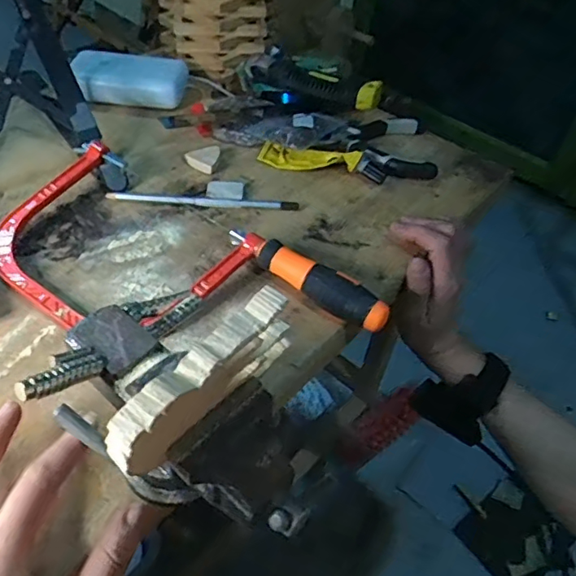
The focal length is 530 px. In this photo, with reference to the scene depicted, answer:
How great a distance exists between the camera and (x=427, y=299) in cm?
44.7

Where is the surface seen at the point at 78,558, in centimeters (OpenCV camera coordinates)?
(-10.8, 14.0, 27.4)

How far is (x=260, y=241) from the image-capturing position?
1.346 feet

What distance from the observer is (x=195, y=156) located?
50.8 centimetres

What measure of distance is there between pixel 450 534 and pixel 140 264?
0.745 metres

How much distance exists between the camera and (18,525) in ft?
0.768

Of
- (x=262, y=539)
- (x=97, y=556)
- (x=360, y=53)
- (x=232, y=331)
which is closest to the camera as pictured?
(x=232, y=331)

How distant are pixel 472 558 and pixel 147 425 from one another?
0.858 meters

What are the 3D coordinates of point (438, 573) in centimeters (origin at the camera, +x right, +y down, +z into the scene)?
(24.4, 46.4, 86.1)

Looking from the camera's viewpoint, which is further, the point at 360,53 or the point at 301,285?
the point at 360,53

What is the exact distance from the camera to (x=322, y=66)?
1.625m

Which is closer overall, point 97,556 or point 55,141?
point 97,556

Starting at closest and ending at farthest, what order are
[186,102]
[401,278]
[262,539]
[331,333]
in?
[331,333] < [401,278] < [186,102] < [262,539]

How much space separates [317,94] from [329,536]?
0.686 metres

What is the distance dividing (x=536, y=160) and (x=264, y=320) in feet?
4.821

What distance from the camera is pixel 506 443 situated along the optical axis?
460mm

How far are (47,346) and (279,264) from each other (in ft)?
0.566

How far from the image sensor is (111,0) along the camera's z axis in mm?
1639

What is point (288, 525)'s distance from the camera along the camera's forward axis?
9.08 inches

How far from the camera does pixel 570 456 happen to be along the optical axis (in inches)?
17.76

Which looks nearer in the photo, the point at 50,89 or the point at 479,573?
the point at 50,89

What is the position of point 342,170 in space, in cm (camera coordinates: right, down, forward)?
(5.3, -11.4, 51.4)

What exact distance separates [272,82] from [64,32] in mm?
1548
